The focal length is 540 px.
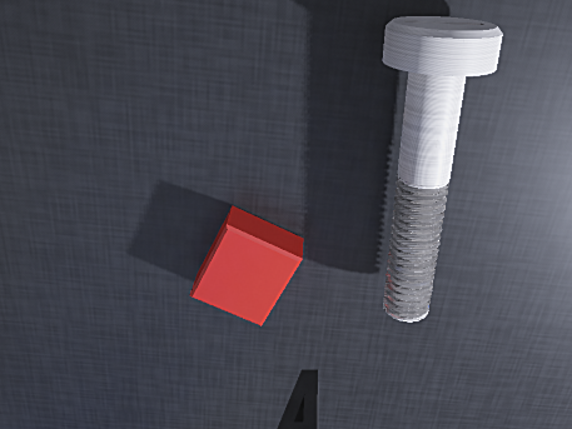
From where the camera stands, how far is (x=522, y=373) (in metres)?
0.266

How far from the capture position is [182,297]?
0.835ft

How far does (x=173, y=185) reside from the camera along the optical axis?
0.228 meters

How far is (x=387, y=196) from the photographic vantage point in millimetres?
226

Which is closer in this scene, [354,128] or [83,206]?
[354,128]

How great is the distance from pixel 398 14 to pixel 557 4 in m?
0.057

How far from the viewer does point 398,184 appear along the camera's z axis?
0.202 meters

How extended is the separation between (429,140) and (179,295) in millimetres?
137

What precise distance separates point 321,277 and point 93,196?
0.343 ft

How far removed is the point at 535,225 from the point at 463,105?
65 millimetres

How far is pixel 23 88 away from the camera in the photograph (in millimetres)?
213

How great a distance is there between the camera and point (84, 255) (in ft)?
0.809

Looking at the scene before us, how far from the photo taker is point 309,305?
0.831ft

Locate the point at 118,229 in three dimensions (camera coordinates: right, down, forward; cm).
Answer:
(-7.3, 0.7, 24.0)

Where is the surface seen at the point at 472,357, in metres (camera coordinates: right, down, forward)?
(0.092, 0.071, 0.263)
